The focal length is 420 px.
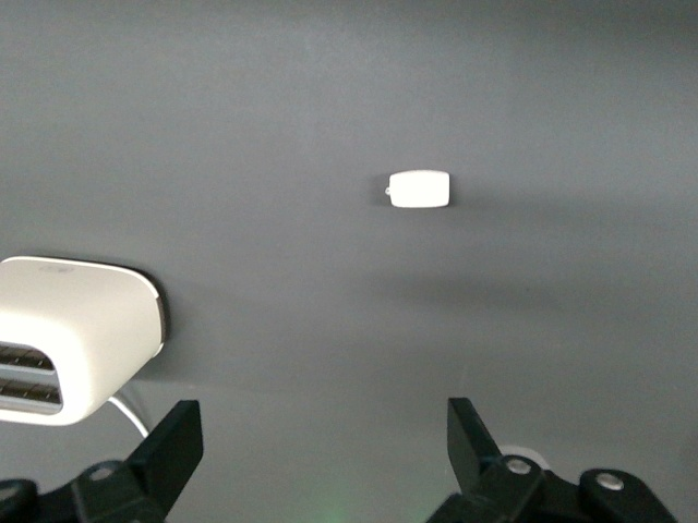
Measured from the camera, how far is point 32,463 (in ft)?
2.319

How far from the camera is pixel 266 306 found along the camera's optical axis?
0.550m

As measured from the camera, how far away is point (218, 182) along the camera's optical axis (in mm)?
500

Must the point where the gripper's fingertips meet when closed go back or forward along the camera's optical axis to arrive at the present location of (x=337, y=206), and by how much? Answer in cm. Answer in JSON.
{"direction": "forward", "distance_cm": 33.0}

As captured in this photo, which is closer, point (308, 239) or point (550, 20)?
point (550, 20)

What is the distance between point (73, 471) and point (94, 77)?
0.627m

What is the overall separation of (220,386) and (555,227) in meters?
0.487

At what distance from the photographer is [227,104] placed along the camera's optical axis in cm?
46.8

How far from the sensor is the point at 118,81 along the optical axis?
473 mm

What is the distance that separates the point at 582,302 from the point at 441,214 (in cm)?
20.2

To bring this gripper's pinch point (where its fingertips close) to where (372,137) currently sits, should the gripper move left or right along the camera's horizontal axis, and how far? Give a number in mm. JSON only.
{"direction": "right", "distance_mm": 32}

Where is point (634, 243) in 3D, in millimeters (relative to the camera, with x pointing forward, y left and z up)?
(470, -316, 25)

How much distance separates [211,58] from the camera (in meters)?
0.453

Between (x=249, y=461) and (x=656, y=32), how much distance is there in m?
0.732

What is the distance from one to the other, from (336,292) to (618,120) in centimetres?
36.0

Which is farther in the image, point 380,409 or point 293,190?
point 380,409

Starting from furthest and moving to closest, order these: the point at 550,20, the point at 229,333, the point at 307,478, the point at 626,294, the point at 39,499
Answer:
1. the point at 307,478
2. the point at 229,333
3. the point at 626,294
4. the point at 550,20
5. the point at 39,499

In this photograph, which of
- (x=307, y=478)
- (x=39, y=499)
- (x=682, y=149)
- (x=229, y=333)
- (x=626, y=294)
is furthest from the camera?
(x=307, y=478)

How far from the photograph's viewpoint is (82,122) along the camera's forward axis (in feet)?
1.620

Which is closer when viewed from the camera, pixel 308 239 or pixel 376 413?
pixel 308 239

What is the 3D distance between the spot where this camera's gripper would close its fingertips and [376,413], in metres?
0.450

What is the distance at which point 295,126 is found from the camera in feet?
1.536

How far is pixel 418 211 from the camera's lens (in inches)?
19.15

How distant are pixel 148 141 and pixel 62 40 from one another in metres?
0.135

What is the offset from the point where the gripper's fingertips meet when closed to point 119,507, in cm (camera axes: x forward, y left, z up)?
(-7.4, 4.0, 1.0)

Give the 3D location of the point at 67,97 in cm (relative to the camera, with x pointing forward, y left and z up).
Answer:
(48.6, 33.1, 19.6)

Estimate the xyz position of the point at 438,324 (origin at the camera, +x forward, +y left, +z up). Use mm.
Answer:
(531, -109, -73)
